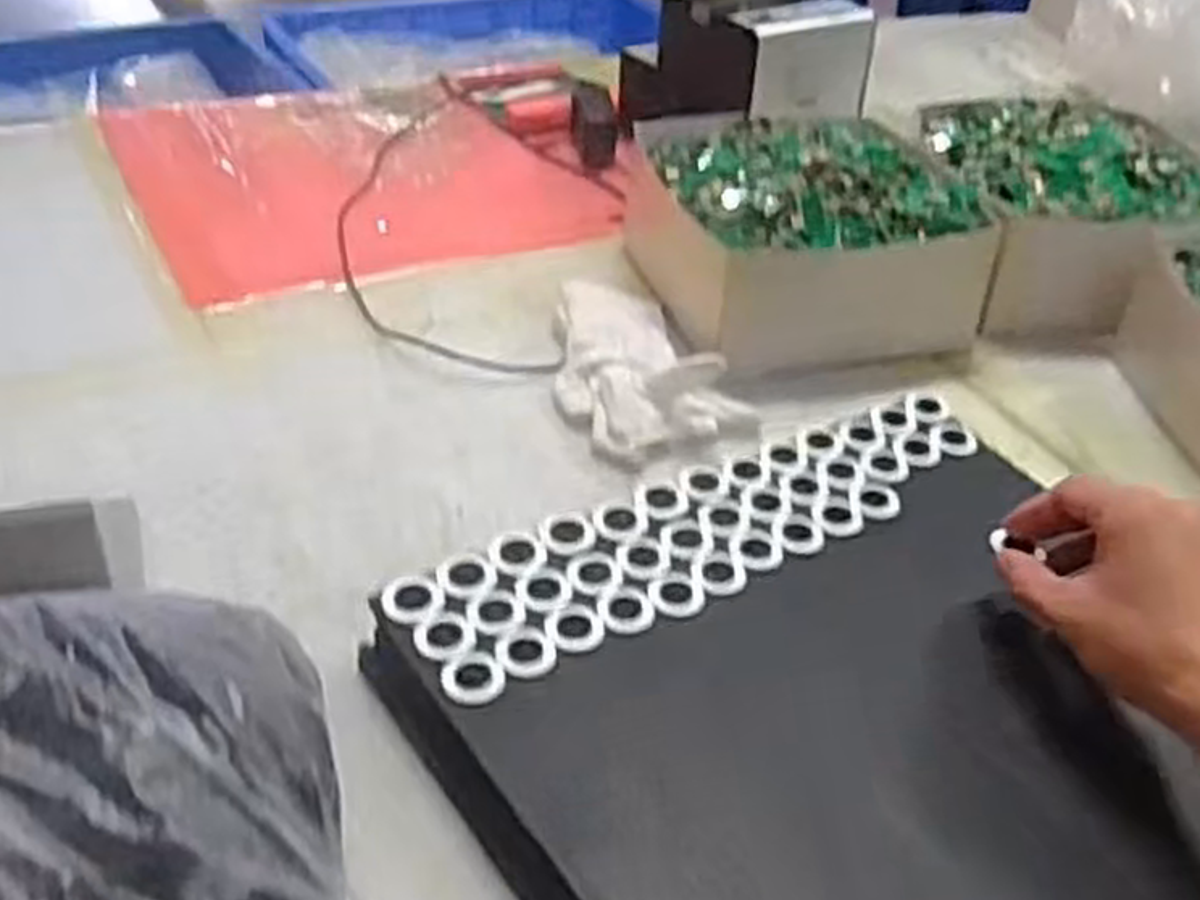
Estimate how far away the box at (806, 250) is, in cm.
88.1
